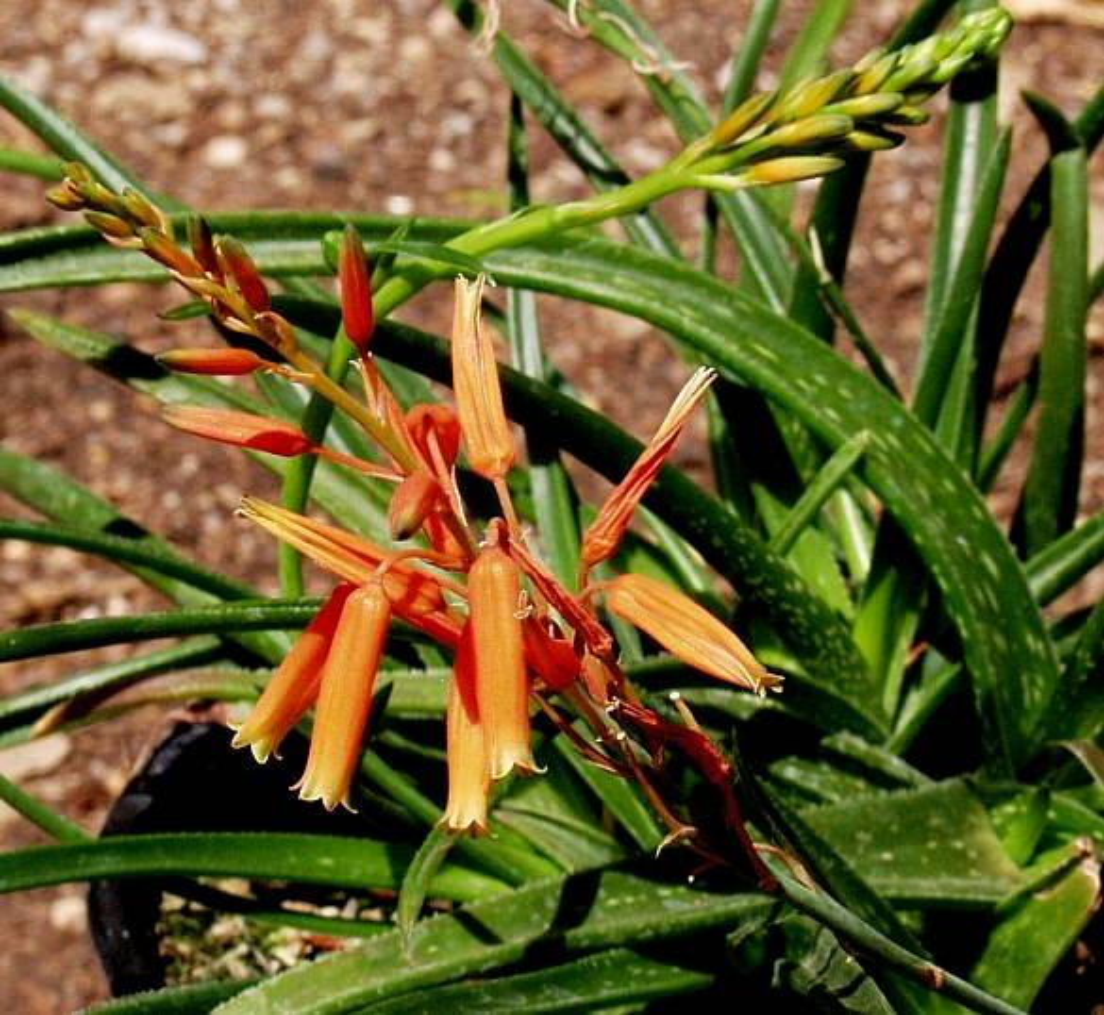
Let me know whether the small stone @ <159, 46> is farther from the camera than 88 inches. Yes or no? no
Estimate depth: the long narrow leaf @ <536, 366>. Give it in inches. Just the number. 23.3
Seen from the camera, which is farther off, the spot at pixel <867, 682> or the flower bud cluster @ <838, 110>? spot at pixel <867, 682>
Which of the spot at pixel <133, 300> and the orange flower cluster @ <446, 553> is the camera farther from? spot at pixel <133, 300>
